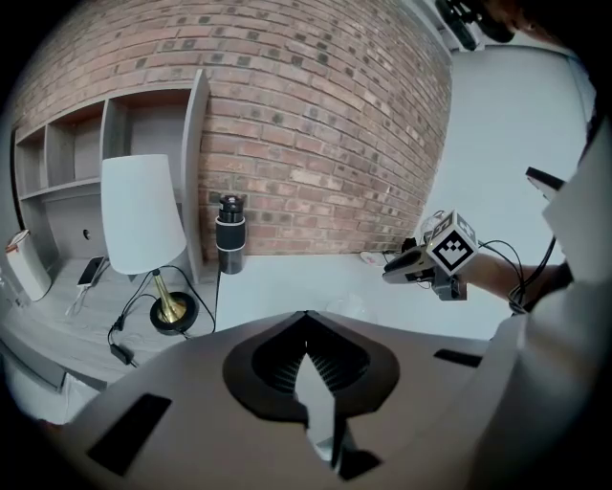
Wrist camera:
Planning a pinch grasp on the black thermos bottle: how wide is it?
about 8.5 cm
